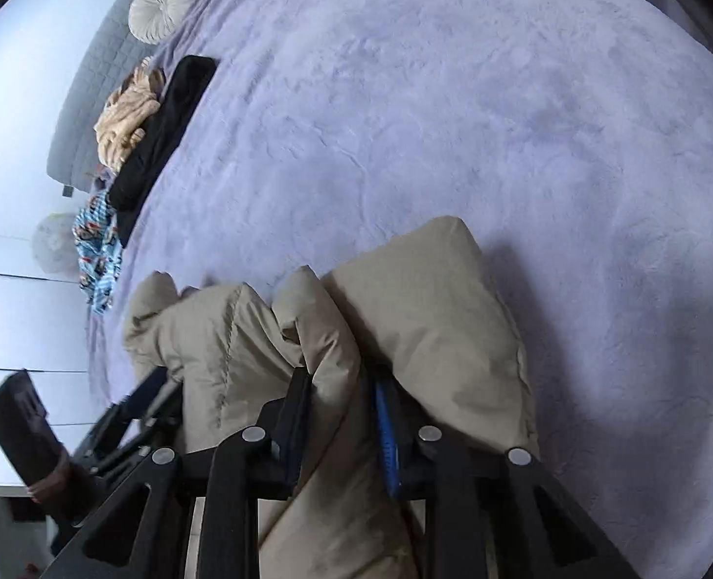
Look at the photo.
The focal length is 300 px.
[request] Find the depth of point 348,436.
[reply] approximately 10.1 centimetres
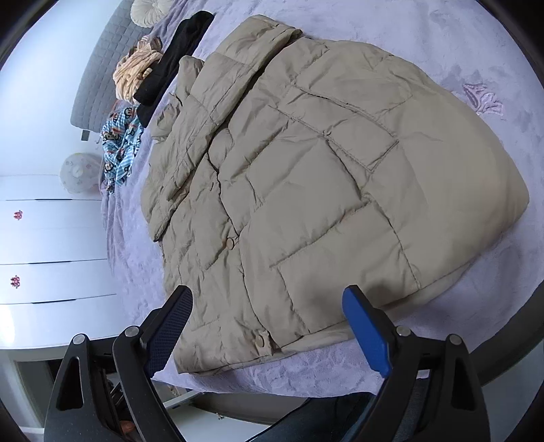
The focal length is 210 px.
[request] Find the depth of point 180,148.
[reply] approximately 36.3 centimetres
